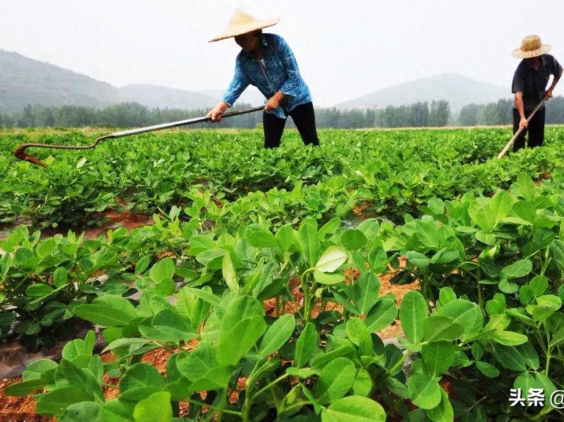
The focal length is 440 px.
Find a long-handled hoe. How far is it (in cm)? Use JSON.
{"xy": [121, 134], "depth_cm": 228.0}
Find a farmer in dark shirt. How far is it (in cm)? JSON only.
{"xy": [268, 79], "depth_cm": 272.4}
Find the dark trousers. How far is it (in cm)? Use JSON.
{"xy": [298, 120], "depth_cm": 282.9}
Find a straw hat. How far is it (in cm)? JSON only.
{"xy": [244, 24], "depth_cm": 260.7}
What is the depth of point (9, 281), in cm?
112.3
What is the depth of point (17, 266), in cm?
111.2
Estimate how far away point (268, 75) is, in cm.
271.7
